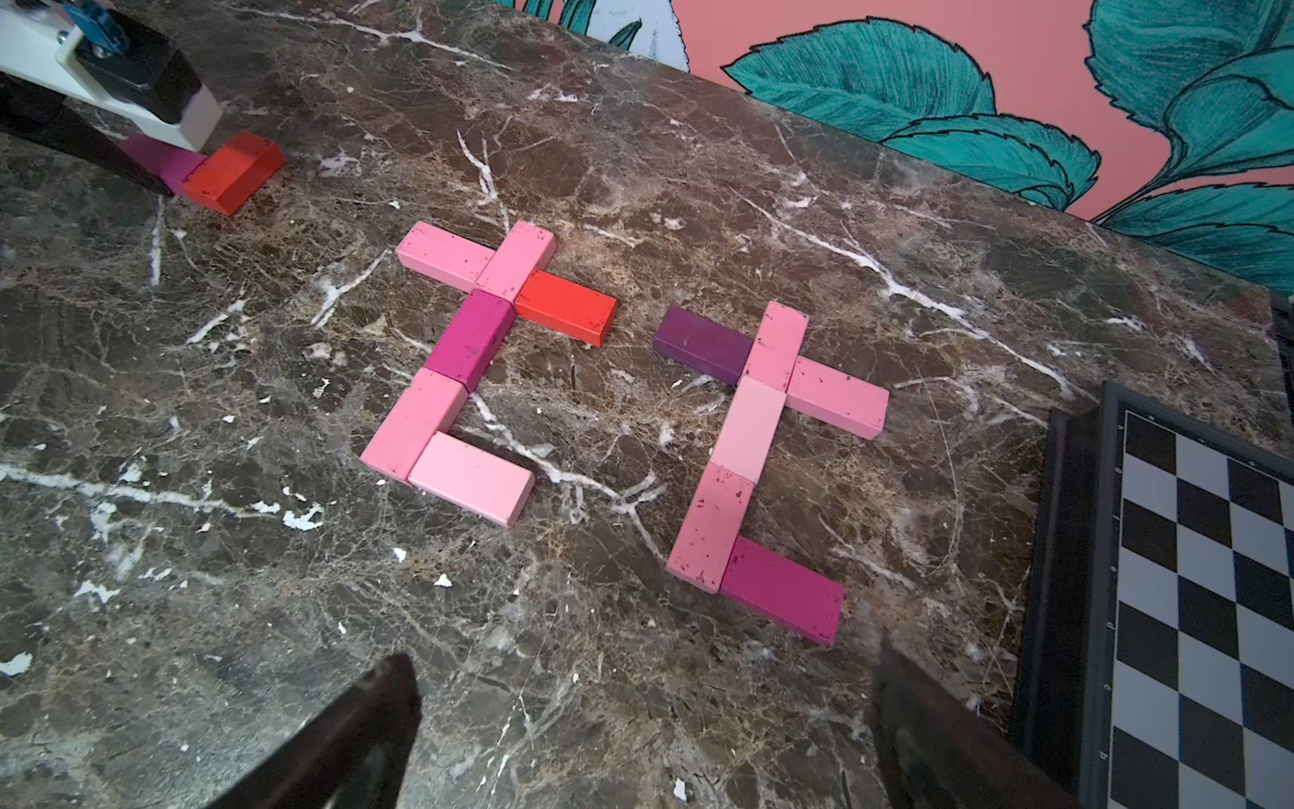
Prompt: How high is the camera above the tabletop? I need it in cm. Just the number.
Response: 25.7

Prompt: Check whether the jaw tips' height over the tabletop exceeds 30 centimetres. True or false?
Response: False.

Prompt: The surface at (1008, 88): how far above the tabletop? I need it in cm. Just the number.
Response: 4.7

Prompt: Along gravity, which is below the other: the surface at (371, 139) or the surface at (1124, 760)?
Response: surface at (371, 139)

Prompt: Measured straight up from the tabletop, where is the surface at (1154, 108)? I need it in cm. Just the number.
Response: 6.3

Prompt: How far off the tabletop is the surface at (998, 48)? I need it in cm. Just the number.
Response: 6.8

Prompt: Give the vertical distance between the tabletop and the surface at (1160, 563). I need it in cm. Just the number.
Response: 3.7

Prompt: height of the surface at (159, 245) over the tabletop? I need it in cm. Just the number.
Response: 0.0

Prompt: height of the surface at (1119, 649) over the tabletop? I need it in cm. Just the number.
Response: 3.8

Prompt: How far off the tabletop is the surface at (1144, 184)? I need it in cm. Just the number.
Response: 1.8

